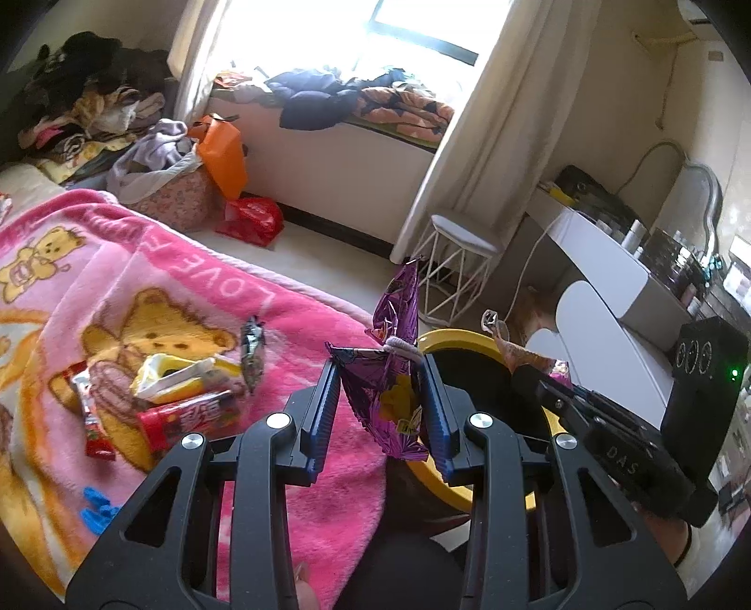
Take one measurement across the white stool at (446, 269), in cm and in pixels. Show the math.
Physical span: about 34.7 cm
Endpoints: (412, 253), (483, 287)
Span in pixels = sqrt((483 - 412)^2 + (287 - 253)^2) = 79 px
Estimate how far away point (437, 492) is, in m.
0.214
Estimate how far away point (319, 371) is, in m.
0.306
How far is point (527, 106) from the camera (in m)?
0.953
